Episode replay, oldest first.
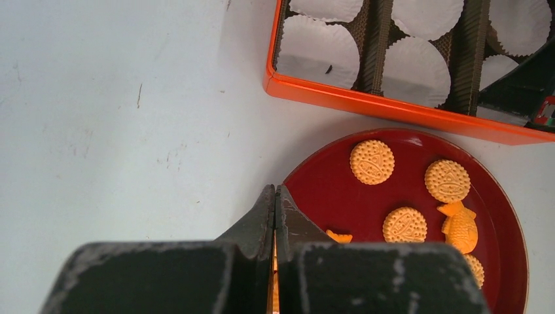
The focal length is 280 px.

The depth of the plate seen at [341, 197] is 30.1 centimetres.
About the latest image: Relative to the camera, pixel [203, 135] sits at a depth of 29.2 centimetres.
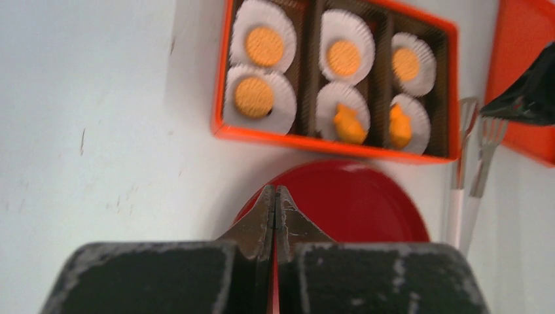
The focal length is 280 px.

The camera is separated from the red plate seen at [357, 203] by 37.4 centimetres.
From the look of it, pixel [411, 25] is 39.2 centimetres from the camera.
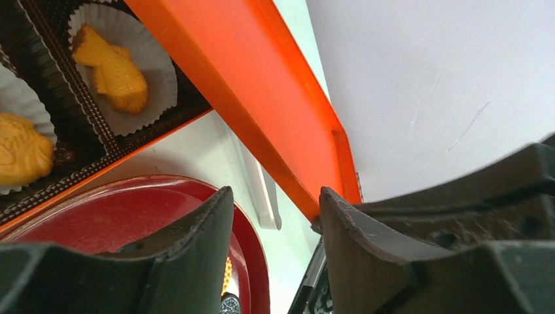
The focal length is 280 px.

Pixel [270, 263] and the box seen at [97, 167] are 28.8 centimetres apart.
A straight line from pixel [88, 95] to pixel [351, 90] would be 60.0 centimetres long.
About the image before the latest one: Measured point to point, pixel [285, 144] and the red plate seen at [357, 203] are 13.2 centimetres apart.
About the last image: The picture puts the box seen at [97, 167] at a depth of 15.7 centimetres.
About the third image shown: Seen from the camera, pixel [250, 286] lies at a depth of 33.8 centimetres.
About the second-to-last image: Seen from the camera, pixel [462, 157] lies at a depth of 44.7 centimetres.
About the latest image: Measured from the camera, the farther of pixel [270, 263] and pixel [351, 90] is pixel [351, 90].
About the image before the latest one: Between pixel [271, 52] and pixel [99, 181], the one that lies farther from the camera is pixel [271, 52].
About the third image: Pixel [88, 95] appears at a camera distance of 16.0 centimetres.
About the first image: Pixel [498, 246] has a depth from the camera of 31.9 centimetres.
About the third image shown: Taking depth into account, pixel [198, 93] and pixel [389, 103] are 52.3 centimetres apart.
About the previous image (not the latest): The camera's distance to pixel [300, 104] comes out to 33.9 centimetres.
